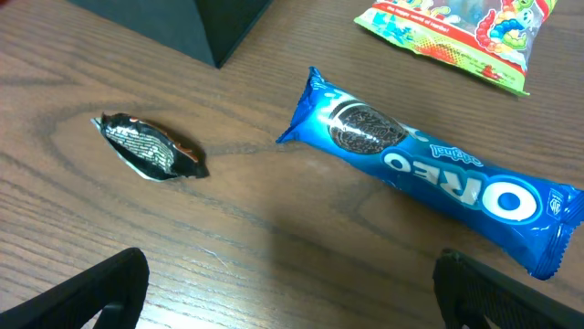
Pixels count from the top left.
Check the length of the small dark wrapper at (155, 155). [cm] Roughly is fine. 7cm
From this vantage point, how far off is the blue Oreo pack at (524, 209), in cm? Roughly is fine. 16cm
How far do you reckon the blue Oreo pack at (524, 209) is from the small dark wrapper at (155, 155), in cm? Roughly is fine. 22cm
